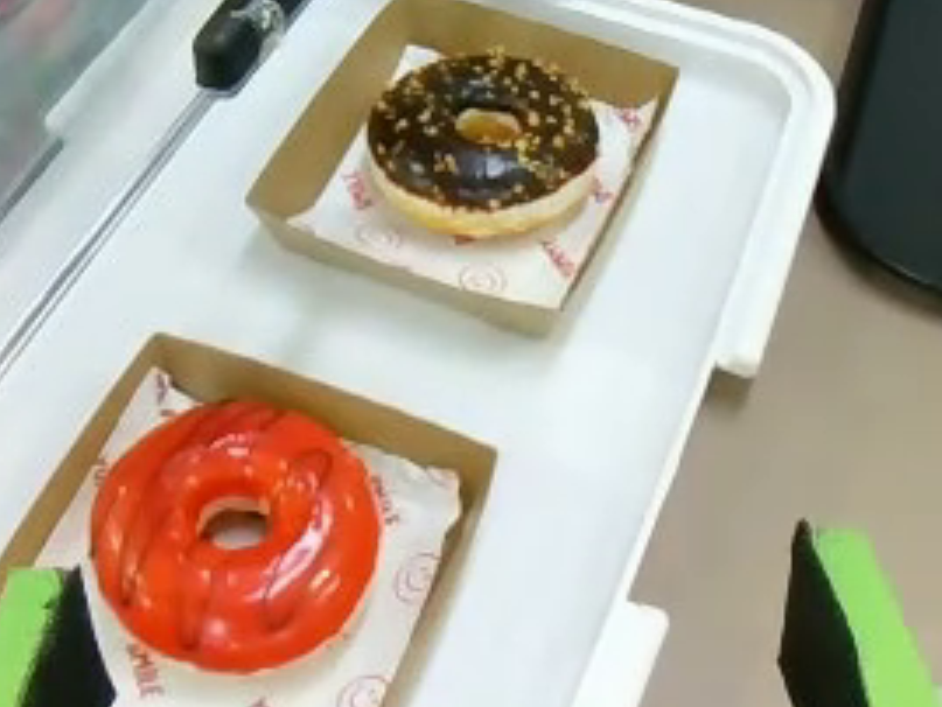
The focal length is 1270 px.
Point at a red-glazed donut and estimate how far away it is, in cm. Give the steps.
Position in the image: (215, 607)
Edges: (92, 539), (376, 539)
Size in the image = 376 − 92 = 284 px
Physical size ≈ 8.9 cm
Distance = focal length × physical size / size in the image = 1270 × 8.9 / 284 = 39.8 cm
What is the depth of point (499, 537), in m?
0.414
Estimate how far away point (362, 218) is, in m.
0.503
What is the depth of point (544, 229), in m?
0.487
